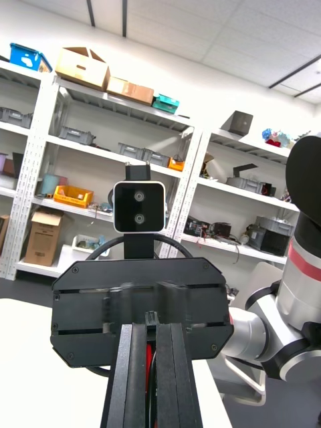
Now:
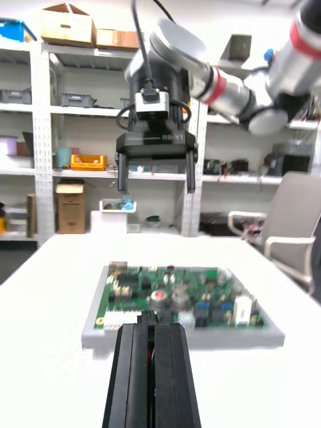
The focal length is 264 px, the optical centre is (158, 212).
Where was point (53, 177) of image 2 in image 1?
[32, 204]
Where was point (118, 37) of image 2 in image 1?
[129, 88]
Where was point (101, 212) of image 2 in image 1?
[73, 249]
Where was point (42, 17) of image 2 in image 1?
[60, 54]
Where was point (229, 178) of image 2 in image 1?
[208, 241]
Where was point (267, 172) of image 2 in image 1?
[246, 242]
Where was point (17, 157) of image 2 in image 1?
[1, 175]
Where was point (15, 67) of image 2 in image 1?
[24, 88]
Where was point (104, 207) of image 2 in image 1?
[77, 244]
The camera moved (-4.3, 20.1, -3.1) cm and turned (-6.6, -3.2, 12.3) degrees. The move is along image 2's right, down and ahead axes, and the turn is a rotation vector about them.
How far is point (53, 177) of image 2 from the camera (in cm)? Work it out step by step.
Match in image 1: (32, 204)
Lens distortion: small
Corrected for the turn = (32, 204) rotated by (6.6, 3.2, -12.3) degrees = (47, 199)
Disparity in y = 199 - 177 = 22 px
Pixels from centre = 199 - 212 = -13 px
Depth = (focal length * move down - pixels from centre * move ahead) / disparity = (264 * 20.1 - (-13) * (-3.1)) / 22 = (5306.4 - 40.3) / 22 = 5266.1 / 22 = 239.4 cm
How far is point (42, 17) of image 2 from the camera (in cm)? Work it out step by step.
Match in image 1: (60, 54)
Lens distortion: too large to triangulate
Depth by eye ~ 203.7 cm
